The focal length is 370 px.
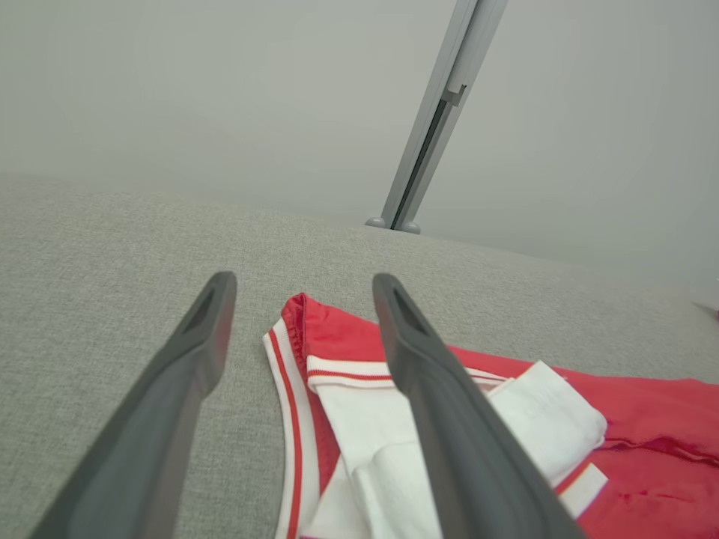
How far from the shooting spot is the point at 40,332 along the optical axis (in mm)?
187

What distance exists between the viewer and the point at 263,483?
0.162 metres

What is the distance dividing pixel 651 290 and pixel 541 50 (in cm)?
40.5

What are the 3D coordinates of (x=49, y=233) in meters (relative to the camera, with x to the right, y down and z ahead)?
(-0.246, -0.029, 0.262)

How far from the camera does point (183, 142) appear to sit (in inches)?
23.21

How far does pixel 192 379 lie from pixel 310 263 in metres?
0.246

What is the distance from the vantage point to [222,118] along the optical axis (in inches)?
22.78

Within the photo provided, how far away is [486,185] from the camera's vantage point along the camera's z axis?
2.400 feet

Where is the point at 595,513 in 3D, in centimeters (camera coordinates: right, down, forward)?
(11.1, 11.6, 18.3)

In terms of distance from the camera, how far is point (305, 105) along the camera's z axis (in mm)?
588

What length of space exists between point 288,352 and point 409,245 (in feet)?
0.722

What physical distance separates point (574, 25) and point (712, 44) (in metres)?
0.259

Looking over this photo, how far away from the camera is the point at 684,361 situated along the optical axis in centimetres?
34.2

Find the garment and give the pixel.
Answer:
(678, 427)

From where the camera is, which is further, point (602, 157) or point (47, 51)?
point (602, 157)

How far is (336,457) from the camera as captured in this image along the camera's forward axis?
179mm

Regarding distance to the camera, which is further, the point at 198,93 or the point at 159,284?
the point at 198,93

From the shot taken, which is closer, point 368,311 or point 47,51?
point 368,311
